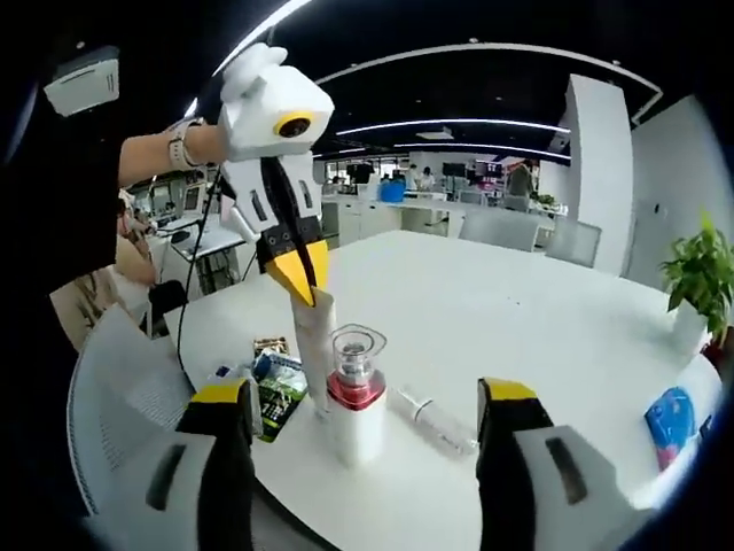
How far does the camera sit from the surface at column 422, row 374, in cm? About 33.0 centimetres.
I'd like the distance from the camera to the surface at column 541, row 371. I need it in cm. About 29.3 centimetres.
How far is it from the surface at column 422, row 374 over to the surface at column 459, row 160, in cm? About 585.9 centimetres.
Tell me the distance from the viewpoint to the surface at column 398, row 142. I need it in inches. About 216.0 inches.
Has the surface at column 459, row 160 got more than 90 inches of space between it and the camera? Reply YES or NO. YES.
